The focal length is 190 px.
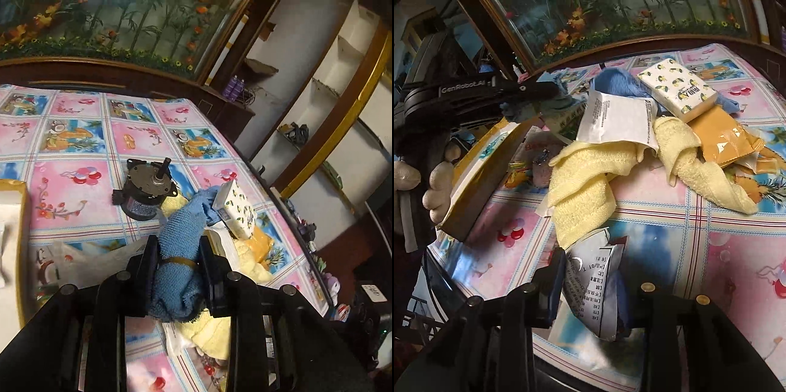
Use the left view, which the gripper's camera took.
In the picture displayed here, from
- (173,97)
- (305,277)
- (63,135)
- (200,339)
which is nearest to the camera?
(200,339)

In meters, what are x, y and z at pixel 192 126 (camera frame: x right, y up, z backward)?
(-0.006, 0.198, -0.509)

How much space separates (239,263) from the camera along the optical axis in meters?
0.222

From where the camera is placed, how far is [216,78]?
1.406 meters

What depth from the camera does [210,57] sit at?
3.758 feet

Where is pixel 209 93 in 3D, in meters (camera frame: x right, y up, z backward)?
(0.124, 0.815, -1.328)

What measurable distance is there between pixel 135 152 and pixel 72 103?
0.813 feet

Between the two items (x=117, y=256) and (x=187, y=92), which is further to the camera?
(x=187, y=92)

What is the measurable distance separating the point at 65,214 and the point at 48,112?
294 millimetres

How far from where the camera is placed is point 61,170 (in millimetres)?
227

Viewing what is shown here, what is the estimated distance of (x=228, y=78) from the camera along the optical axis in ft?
4.379

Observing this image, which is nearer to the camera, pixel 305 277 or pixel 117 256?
pixel 117 256

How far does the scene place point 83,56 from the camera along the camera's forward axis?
74.4cm

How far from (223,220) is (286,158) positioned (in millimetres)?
1352

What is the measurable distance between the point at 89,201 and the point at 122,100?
394 millimetres

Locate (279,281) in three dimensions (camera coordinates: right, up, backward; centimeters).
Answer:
(15.6, -15.4, -29.2)

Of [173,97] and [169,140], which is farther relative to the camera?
[173,97]

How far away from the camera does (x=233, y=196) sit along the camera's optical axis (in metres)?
0.240

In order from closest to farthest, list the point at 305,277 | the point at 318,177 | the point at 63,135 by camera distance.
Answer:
the point at 63,135 → the point at 305,277 → the point at 318,177

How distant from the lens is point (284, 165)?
138.2cm

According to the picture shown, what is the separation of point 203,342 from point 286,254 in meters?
0.261

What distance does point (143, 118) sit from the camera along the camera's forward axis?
17.76 inches

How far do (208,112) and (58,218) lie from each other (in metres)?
1.483
